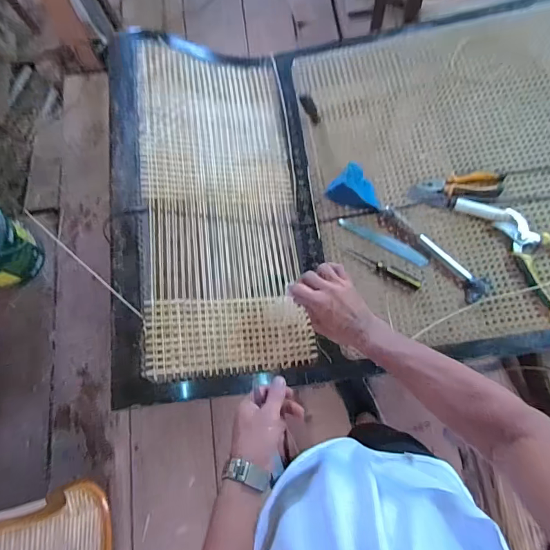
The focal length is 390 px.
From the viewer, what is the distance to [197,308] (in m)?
0.68

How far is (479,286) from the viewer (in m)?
0.69

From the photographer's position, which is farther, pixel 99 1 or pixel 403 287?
pixel 99 1

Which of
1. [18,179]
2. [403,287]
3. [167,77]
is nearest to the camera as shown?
[403,287]

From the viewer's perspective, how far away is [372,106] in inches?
33.36

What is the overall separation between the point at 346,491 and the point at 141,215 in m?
0.54

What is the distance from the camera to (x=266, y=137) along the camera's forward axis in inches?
33.03

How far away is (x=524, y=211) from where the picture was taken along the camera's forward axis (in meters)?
0.72

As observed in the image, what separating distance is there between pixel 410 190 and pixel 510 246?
206 mm

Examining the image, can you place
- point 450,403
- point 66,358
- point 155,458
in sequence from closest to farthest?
point 450,403, point 155,458, point 66,358

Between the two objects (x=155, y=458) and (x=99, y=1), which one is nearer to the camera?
(x=155, y=458)

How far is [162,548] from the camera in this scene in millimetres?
1314

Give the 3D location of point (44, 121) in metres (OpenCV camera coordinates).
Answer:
(-1.100, -0.734, 1.872)

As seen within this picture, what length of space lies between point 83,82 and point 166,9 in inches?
22.05

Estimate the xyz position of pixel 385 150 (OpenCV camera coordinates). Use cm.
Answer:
(22.9, -25.7, 81.4)

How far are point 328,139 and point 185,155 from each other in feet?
1.00

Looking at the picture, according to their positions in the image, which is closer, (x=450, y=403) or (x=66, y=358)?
(x=450, y=403)

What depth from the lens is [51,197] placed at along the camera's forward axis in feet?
5.66

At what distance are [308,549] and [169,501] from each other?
3.820 ft

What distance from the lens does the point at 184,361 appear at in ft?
2.10

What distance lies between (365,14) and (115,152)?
5.284ft

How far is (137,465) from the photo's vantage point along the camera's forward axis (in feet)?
4.58

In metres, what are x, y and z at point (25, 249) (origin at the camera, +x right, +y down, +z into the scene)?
(-0.987, -0.100, 1.555)
